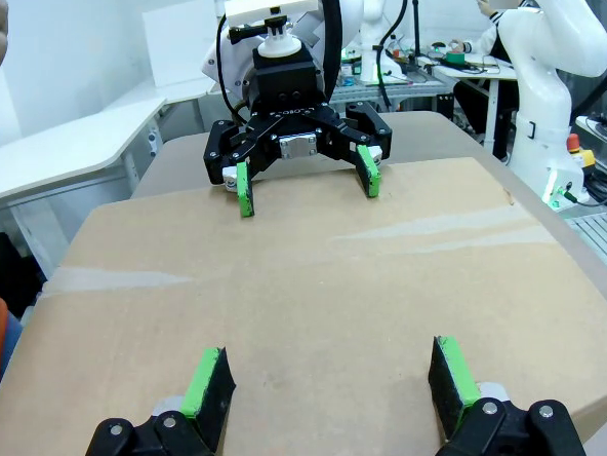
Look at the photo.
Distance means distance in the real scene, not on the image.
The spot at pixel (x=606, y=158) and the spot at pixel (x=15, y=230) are two thousand three hundred sixty-five millimetres apart.
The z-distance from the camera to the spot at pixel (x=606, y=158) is seven hundred forty-seven millimetres.
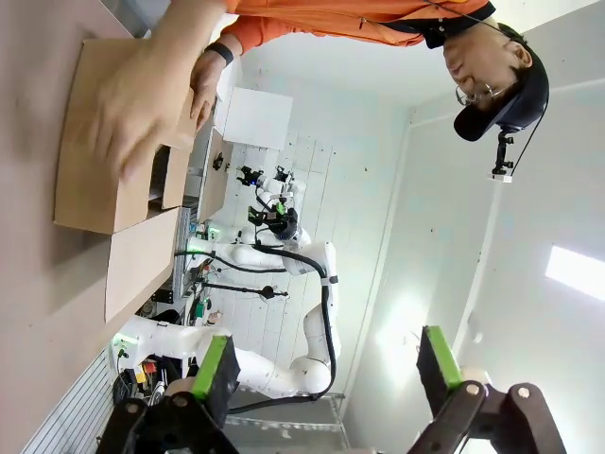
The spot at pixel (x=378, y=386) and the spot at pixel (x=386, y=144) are two thousand four hundred thirty-eight millimetres apart.
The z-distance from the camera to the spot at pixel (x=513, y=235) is one thousand six hundred fifty-nine millimetres.
